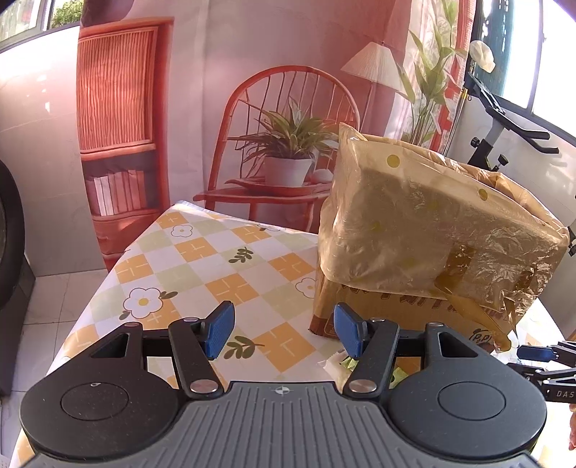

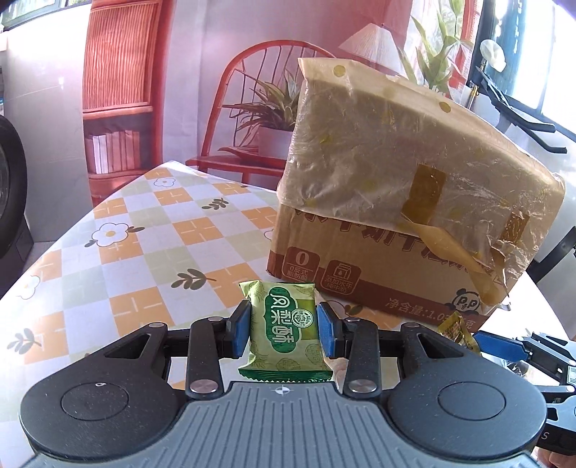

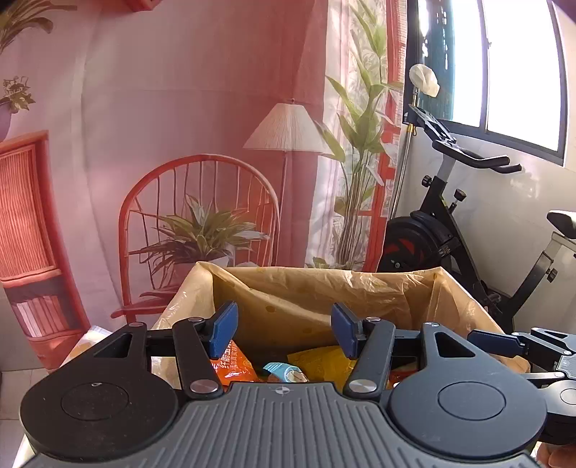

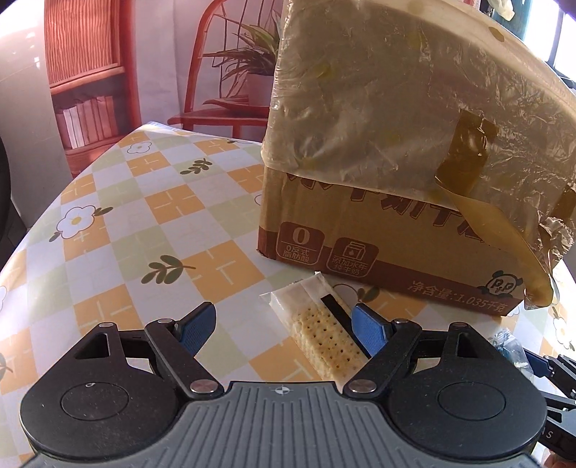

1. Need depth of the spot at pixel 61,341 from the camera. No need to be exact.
It's 156 mm away.
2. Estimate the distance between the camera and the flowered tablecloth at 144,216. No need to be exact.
Approximately 266 mm.
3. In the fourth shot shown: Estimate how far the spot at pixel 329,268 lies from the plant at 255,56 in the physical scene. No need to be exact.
roughly 526 mm
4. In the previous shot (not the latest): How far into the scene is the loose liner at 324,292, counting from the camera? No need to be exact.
The camera is 306 mm from the loose liner at 324,292.
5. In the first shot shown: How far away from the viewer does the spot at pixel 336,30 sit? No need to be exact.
513 mm or so.
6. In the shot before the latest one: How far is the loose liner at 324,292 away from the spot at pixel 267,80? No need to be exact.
Around 502 mm.
